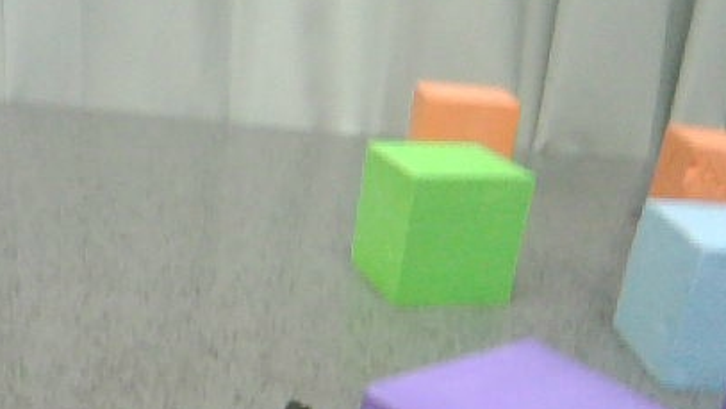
* **breadth of the green cube (cm):** 8.1
